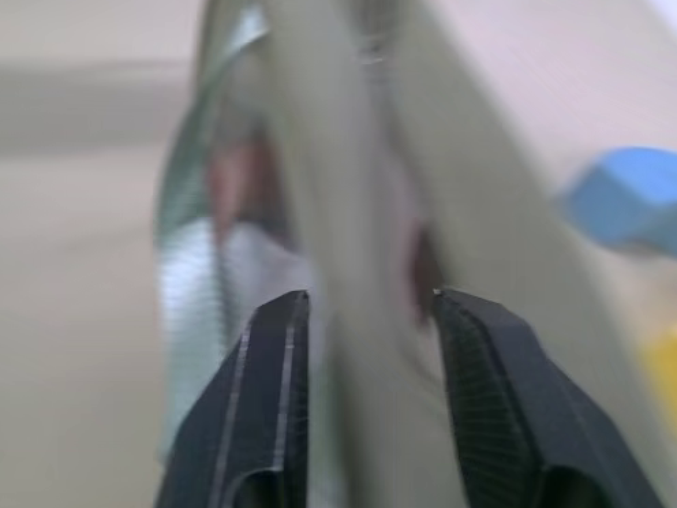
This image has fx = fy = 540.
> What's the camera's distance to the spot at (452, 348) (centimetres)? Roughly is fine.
8 centimetres.
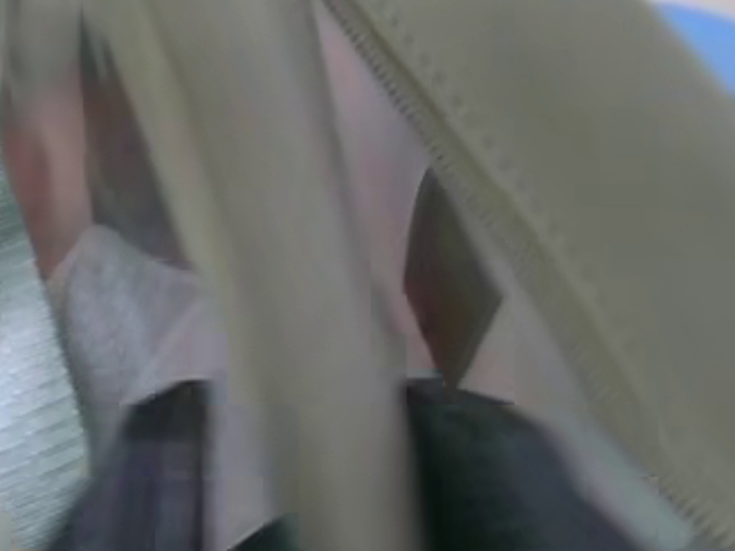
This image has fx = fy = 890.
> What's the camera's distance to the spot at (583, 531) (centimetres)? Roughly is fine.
7 centimetres.
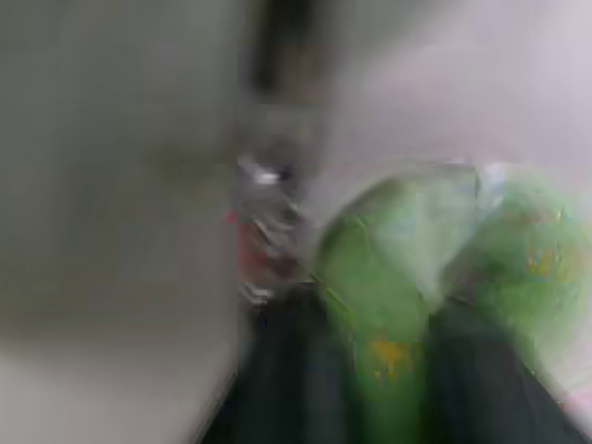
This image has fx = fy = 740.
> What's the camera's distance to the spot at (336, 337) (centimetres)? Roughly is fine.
8 centimetres.
